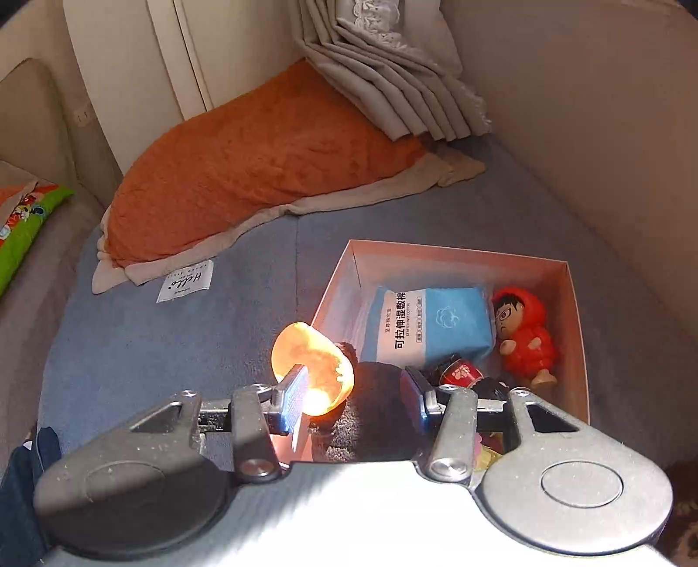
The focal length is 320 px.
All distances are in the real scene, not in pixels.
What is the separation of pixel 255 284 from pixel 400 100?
325 millimetres

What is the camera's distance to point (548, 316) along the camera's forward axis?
23.0 centimetres

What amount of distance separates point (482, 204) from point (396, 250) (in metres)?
0.195

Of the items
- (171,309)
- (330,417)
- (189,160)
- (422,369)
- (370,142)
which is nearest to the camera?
(330,417)

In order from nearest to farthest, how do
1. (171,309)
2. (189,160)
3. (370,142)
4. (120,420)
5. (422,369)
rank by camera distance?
(422,369) → (120,420) → (171,309) → (370,142) → (189,160)

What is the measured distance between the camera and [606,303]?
0.255 m

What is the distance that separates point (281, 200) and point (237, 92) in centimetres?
39.1

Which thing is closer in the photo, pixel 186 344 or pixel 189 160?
pixel 186 344

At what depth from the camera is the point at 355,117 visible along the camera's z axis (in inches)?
17.60

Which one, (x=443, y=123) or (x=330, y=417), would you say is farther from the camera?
(x=443, y=123)

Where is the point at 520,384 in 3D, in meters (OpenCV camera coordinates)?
(0.123, 0.064, 0.213)

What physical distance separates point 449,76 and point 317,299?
0.385 meters

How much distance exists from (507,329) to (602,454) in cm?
19.1

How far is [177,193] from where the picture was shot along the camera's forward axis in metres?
0.454

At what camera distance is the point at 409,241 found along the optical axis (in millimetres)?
370

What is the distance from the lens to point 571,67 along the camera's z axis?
23.9 cm

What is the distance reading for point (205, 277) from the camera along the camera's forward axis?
41.5cm

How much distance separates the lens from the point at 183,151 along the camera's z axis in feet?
1.783

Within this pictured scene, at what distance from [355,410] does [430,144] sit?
420 mm

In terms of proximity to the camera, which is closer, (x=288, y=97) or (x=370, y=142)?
(x=370, y=142)

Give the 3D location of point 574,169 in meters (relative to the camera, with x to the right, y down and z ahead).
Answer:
(0.273, -0.160, 0.315)

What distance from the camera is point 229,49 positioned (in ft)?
1.719

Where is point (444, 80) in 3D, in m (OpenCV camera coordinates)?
(0.135, -0.326, 0.398)
